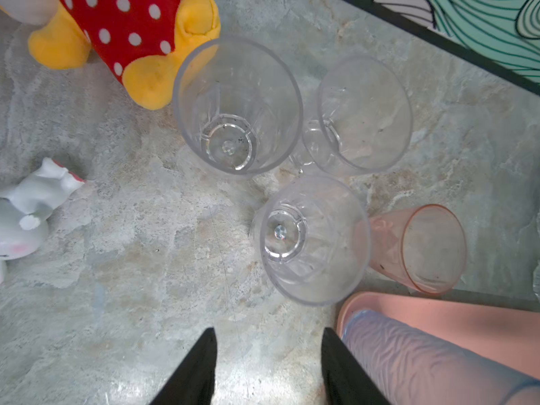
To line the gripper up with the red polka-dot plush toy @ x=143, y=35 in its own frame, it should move 88 millimetres to the left and 118 millimetres up.
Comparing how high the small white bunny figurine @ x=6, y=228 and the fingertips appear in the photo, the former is higher.
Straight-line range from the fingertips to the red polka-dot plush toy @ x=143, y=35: 203 millimetres.
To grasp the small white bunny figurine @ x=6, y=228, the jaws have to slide left.
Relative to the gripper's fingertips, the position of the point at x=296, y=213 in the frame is higher.
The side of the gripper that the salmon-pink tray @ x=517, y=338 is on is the right.
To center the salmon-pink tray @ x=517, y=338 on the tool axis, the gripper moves 360 millimetres to the right and 214 millimetres down.
